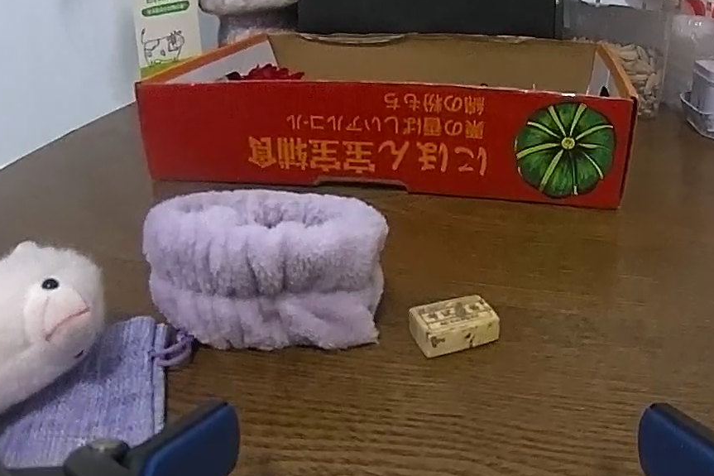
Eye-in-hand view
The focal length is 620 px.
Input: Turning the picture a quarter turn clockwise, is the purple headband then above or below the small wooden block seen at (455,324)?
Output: Above
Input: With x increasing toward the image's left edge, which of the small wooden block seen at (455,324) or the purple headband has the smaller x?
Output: The small wooden block
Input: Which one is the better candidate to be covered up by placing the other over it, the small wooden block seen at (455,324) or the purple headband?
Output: The small wooden block
